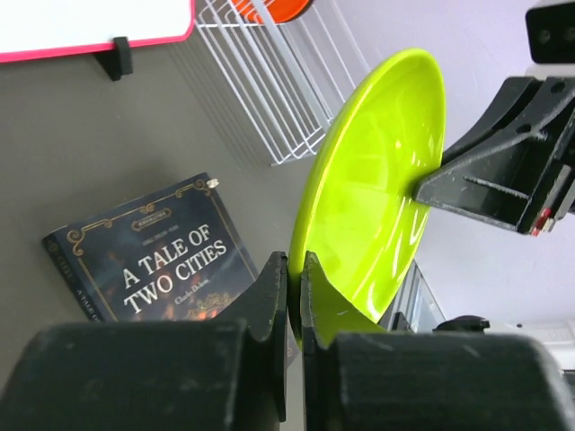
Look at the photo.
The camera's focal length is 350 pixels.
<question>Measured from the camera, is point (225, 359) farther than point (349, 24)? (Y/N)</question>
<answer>N</answer>
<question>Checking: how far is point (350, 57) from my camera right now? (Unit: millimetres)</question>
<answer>approx. 710 millimetres</answer>
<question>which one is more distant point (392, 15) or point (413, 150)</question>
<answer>point (392, 15)</answer>
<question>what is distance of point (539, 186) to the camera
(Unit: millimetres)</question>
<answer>approx. 225 millimetres</answer>
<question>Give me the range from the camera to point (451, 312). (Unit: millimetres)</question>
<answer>approx. 857 millimetres</answer>
